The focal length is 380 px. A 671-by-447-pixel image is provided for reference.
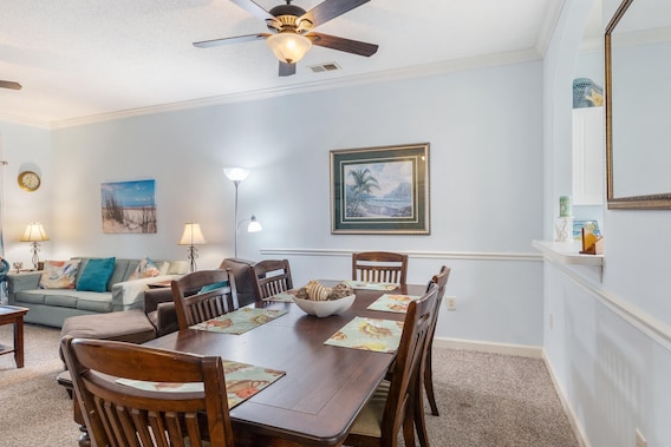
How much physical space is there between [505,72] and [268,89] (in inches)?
91.7

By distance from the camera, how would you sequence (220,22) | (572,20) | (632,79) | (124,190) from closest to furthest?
1. (632,79)
2. (572,20)
3. (220,22)
4. (124,190)

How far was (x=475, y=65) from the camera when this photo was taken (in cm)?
336

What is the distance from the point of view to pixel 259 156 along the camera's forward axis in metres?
4.21

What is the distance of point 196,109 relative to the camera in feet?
14.9

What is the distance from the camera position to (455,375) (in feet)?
9.36

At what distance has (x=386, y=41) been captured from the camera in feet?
9.98

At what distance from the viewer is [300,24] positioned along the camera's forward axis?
219 cm

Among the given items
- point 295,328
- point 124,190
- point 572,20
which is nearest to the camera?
point 295,328

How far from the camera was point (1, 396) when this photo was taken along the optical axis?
101 inches

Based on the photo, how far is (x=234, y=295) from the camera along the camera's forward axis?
2097 mm

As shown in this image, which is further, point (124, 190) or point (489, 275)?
point (124, 190)

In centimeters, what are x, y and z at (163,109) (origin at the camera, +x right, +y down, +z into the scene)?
(-213, -142, 469)

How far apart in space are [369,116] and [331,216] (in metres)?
1.06

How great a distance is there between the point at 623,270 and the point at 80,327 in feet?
10.9

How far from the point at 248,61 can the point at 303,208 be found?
4.91 ft

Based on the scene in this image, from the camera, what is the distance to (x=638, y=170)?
4.07ft

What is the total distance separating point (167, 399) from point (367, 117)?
3.35 metres

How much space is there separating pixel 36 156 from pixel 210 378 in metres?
6.19

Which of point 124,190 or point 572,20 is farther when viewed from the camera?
point 124,190

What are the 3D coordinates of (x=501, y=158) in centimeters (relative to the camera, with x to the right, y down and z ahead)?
(144, -56, 331)

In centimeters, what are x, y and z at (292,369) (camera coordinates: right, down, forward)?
(-14, 47, 121)
